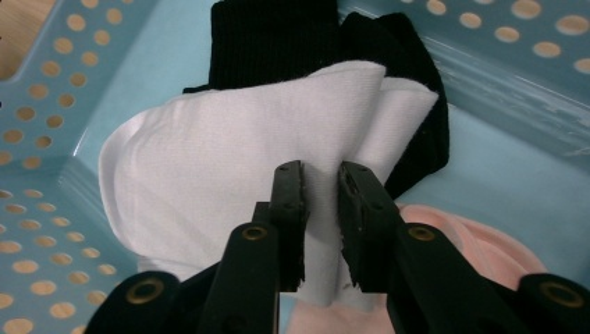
Let me know the depth of the white sock at (230, 173). -> About 12.2 cm from the camera.
Let me know the depth of the pink sock at (480, 244). -> About 12.3 cm from the camera.
Let me know the depth of the black sock at (278, 42). -> About 14.9 cm from the camera.
Let me know the depth of point (551, 71). -> About 12.0 cm from the camera.
Let me know the depth of point (544, 220). -> About 12.5 cm from the camera.
